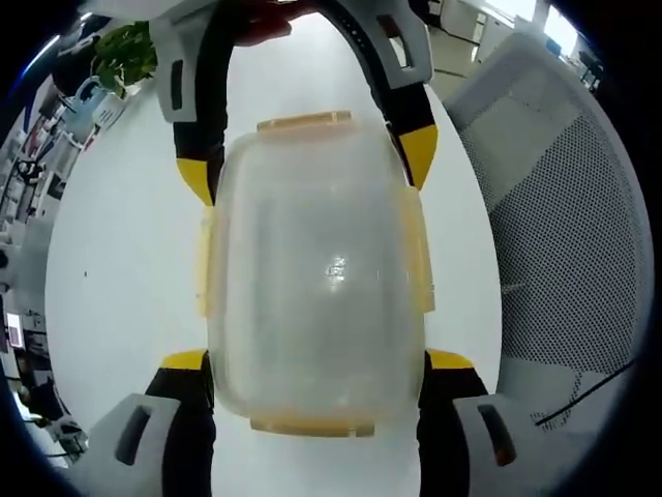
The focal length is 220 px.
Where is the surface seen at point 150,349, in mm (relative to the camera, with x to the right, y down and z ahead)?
(-201, 112, 170)

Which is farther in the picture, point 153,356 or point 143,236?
point 143,236

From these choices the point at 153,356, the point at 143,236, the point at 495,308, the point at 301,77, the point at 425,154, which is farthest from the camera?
the point at 301,77

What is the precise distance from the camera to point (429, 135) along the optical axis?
0.292 ft

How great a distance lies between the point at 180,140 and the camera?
8.9 centimetres

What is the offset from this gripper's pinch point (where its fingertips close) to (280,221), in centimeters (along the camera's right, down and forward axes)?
(-3.1, -7.2, 3.3)

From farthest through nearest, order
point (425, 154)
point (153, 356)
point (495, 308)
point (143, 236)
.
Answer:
point (143, 236), point (153, 356), point (495, 308), point (425, 154)

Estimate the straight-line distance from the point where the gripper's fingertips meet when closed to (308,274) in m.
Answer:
0.044

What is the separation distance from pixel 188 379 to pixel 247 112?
0.290 metres

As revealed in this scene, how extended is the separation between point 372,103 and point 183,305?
302 millimetres

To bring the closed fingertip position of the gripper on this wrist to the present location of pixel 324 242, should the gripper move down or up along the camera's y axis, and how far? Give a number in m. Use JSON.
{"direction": "up", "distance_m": 0.056}

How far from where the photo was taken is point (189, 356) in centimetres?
8.1

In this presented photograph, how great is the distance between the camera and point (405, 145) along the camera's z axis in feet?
0.314

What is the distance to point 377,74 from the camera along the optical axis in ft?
0.226

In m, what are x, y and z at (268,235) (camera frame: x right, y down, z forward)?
(-0.042, -0.011, 0.155)

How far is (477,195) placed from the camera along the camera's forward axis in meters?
0.173

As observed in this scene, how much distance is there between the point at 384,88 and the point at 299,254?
0.383ft

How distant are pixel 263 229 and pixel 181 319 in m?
0.129

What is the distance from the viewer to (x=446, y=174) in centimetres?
18.1

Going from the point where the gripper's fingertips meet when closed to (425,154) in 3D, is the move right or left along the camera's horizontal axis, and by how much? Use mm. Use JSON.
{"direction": "right", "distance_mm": 54}

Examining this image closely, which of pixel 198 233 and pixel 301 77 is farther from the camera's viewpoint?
pixel 301 77

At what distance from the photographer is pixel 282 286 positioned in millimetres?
150

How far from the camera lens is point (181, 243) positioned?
0.194m

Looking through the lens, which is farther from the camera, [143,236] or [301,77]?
[301,77]

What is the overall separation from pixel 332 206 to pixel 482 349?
0.176m

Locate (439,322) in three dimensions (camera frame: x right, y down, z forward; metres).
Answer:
(0.089, 0.057, 0.151)

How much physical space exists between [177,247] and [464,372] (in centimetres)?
25.6
